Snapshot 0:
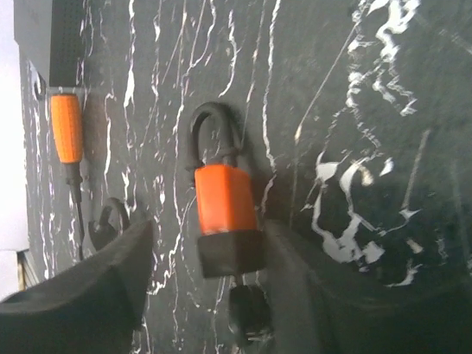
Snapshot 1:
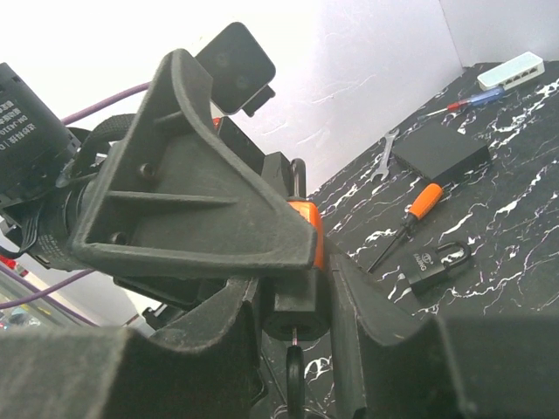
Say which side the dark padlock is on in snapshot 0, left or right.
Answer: Left
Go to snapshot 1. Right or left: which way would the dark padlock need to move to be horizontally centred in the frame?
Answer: Left
